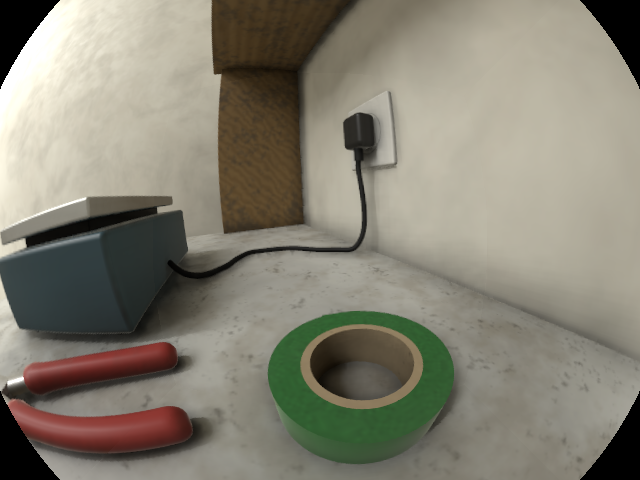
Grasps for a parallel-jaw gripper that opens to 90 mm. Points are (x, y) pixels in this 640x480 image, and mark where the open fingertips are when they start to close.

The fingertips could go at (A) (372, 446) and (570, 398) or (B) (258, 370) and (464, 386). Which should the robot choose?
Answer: B

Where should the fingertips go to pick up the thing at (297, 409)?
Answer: [[254, 368], [467, 379]]

